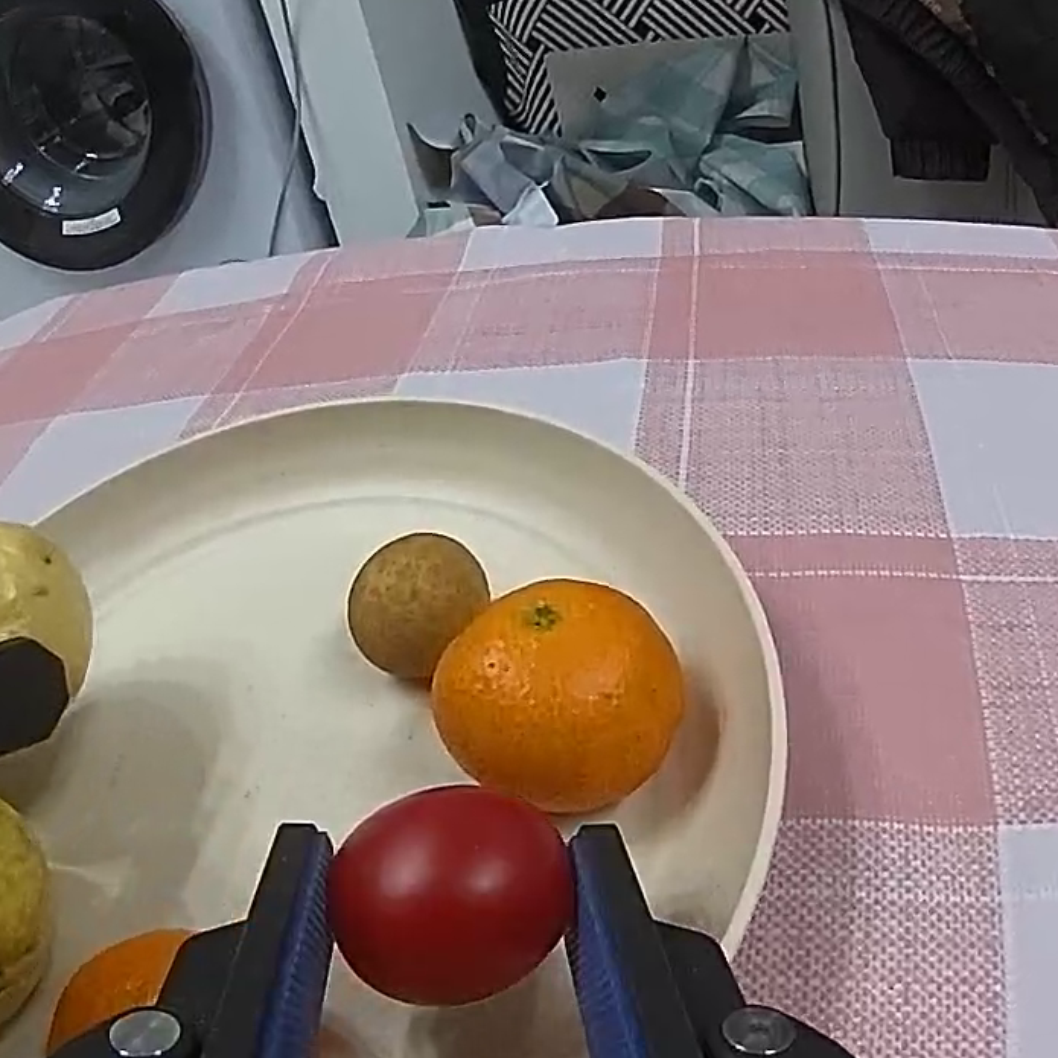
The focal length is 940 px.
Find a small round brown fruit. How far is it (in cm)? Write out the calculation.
Location: (414, 597)
Edge pixels: (367, 660), (458, 542)
Apparent size = sqrt((458 - 367)**2 + (660 - 542)**2) = 149 px
Physical size ~ 2.8 cm
Distance from the camera = focal length * physical size / apparent size = 940 * 2.8 / 149 = 17.7 cm
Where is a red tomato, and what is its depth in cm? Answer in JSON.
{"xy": [448, 892], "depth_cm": 10.6}
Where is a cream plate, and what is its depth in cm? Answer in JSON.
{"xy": [229, 714], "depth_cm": 19.2}
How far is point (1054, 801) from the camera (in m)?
0.136
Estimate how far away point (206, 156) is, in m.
1.058
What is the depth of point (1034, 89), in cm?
53.5
